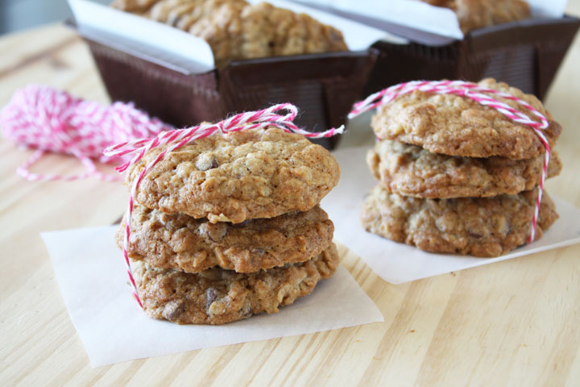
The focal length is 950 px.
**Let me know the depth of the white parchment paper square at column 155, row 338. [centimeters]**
Around 31.7 centimeters.

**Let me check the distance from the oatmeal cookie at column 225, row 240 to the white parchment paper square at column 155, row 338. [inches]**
Around 1.6 inches.

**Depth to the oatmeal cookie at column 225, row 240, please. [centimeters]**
That's 31.5 centimeters.

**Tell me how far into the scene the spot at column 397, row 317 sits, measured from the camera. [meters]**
The depth is 0.330 meters.

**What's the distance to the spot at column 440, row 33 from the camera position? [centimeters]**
I'd estimate 43.5 centimeters.

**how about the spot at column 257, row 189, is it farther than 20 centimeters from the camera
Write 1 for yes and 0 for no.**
1

